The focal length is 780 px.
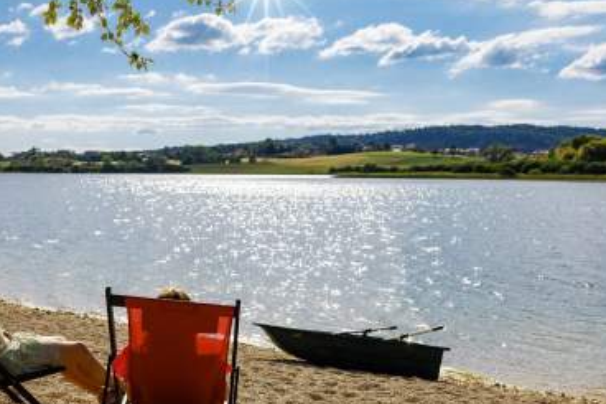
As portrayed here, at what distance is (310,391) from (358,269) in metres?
27.7

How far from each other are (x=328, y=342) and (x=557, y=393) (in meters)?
4.45

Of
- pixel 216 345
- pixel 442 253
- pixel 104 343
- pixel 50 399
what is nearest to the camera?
pixel 216 345

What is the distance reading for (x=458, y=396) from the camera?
10.5 meters

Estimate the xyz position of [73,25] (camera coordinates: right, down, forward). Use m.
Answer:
(-1.93, -1.47, 6.52)

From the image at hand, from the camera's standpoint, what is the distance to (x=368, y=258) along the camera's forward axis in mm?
42784

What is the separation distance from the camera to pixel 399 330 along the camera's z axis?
70.5 feet

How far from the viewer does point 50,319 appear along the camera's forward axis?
1660cm

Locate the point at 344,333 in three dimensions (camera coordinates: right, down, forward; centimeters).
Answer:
(68, 215, 1255)

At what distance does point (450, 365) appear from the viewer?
1677 cm

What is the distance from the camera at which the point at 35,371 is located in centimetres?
664

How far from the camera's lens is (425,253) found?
44906 millimetres

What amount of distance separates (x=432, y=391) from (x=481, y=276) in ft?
80.6

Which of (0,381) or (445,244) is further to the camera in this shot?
(445,244)

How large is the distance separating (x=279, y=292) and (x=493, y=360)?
1234 cm

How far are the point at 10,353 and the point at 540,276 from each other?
3082 centimetres

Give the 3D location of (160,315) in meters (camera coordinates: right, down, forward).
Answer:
(-1.04, 0.83, 5.59)

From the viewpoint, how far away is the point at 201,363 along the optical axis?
5.73 m

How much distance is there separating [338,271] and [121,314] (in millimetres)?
16786

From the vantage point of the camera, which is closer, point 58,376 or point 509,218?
point 58,376

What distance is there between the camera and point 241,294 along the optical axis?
2828 centimetres

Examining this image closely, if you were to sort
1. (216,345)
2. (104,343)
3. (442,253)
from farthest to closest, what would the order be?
1. (442,253)
2. (104,343)
3. (216,345)
